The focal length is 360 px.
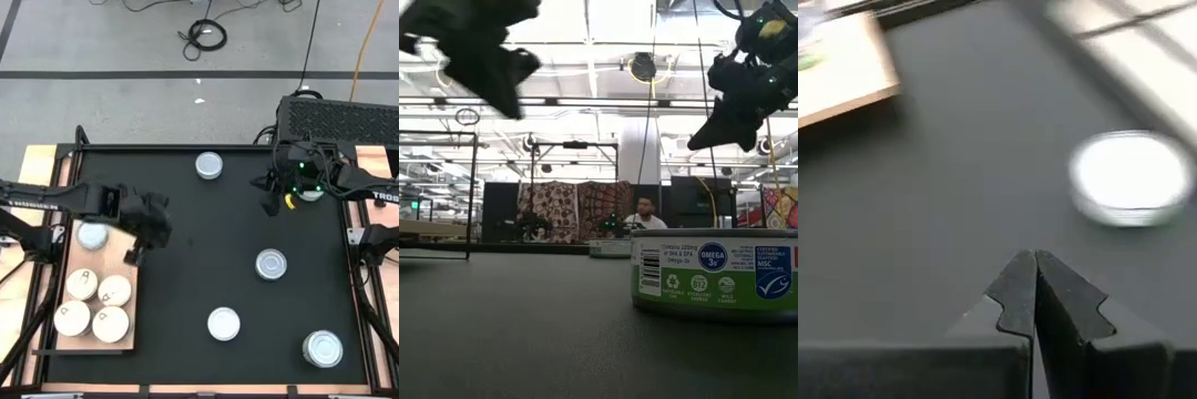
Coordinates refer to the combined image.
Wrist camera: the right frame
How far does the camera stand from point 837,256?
32.3 cm

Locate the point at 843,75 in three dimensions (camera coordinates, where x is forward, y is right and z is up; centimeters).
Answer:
(40.8, -17.3, 13.9)

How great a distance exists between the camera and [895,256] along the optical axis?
31.5 cm

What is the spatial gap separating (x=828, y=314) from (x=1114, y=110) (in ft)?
1.115

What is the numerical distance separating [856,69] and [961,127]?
0.140 m

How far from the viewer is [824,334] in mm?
281

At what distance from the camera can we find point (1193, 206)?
307 mm

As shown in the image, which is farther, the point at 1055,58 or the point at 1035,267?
the point at 1055,58

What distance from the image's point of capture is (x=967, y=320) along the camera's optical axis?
0.064 metres

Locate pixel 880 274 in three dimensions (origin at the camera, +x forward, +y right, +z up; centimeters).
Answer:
(30.7, -9.9, -6.4)

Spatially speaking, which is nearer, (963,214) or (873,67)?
(963,214)

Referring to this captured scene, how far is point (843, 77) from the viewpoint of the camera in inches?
16.00

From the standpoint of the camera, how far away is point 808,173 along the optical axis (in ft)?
1.280

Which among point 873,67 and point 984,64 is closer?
point 873,67

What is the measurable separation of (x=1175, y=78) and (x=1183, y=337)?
170.3 centimetres

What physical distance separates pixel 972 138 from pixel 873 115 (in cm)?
13.5

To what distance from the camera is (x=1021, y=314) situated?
0.065 meters

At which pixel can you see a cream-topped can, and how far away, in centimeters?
[1132,179], 29.2 centimeters
